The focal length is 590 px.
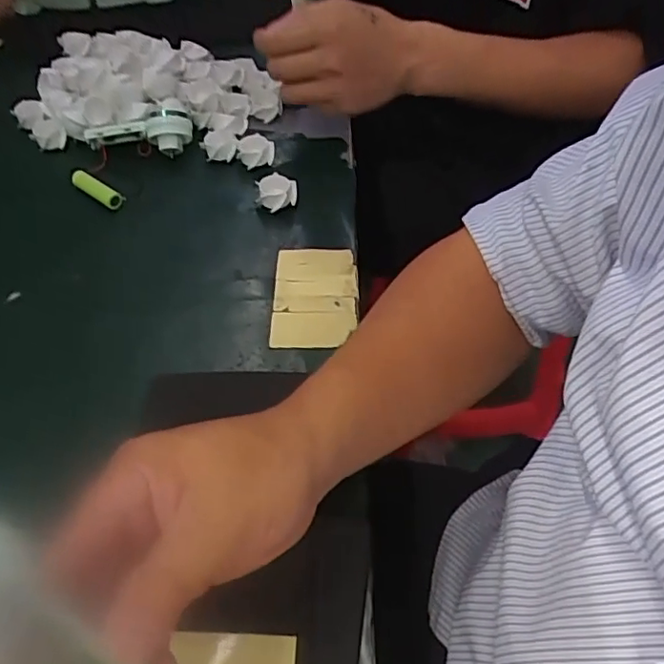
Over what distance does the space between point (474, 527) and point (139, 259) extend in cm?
35.5

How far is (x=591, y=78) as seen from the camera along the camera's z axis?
568 millimetres

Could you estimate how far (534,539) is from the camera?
1.044 feet

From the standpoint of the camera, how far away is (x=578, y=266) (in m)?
0.309

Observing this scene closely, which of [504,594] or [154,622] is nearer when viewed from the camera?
[154,622]

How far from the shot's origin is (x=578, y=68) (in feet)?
1.813

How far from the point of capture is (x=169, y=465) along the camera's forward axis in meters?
0.226

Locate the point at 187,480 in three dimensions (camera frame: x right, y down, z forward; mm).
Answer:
(-54, 55, 220)

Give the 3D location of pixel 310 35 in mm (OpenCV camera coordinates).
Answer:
(-17, -233, 467)

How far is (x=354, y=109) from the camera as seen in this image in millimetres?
519

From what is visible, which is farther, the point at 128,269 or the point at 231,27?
the point at 231,27

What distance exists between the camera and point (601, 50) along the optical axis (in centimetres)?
54.2

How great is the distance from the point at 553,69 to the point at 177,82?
343 millimetres

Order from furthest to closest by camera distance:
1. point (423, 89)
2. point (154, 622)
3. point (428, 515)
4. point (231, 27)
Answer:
point (231, 27) → point (423, 89) → point (428, 515) → point (154, 622)

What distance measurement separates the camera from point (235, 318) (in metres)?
0.411

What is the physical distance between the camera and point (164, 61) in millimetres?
527

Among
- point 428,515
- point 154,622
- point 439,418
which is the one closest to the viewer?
point 154,622

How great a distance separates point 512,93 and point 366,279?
0.383m

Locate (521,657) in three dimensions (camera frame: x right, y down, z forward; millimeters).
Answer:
(92, 158, 289)

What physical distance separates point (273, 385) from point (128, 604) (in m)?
0.189

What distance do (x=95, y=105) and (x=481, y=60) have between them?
1.110ft

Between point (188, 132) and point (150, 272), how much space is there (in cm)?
12.6

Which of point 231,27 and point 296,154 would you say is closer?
point 296,154
